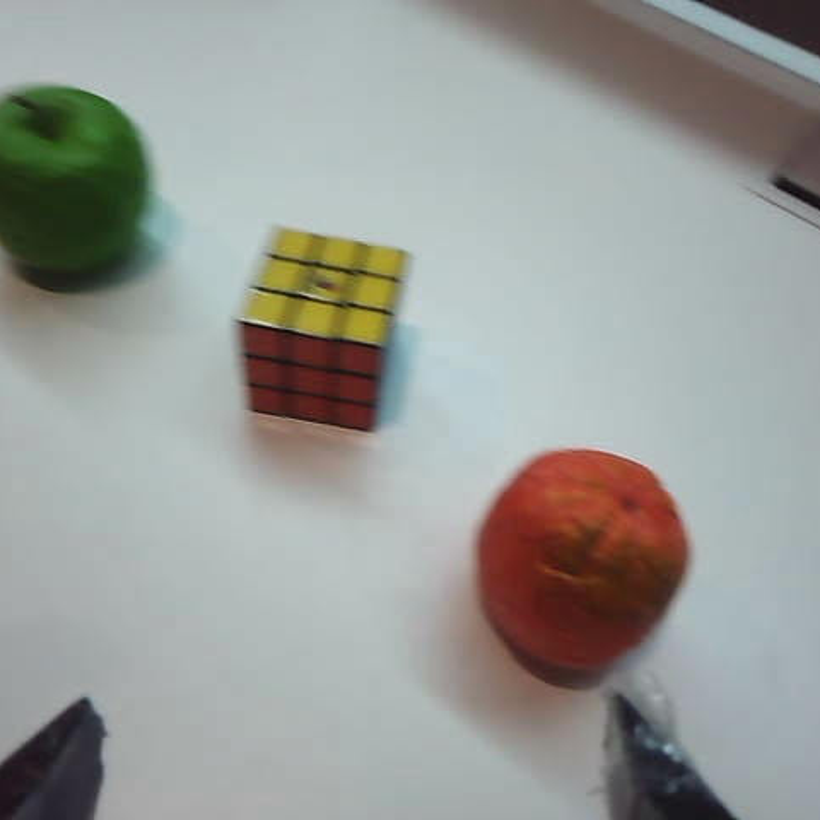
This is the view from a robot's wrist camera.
> In image terms, is the cube left of the end effector? Return JSON.
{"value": true}
> Does the fruit located at (55, 166) lie left or right of the jaws? Return JSON.
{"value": "left"}
> What's the remaining forward stroke to the fruit located at (55, 166) in millimetres? Return JSON.
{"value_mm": 288}
> tcp to the cube along the approach axis, how far
Answer in millimetres. Return JSON.
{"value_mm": 234}
